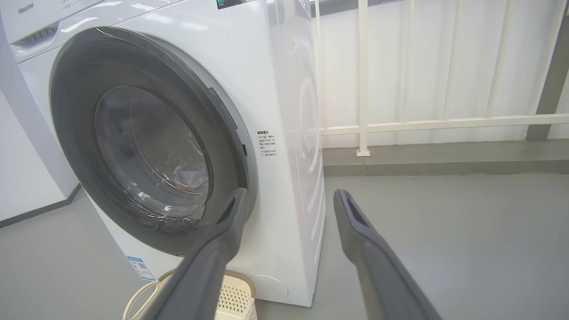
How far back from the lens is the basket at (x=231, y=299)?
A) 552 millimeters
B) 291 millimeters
A
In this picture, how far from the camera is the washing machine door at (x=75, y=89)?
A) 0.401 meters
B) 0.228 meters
A
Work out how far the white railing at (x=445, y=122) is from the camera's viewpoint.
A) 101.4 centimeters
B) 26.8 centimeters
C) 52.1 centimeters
A
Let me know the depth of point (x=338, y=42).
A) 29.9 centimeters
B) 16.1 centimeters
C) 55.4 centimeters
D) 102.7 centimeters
D
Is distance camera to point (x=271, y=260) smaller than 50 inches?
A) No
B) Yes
B
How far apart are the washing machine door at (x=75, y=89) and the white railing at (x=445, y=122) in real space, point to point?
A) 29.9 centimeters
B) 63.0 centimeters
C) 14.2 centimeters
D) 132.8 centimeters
D
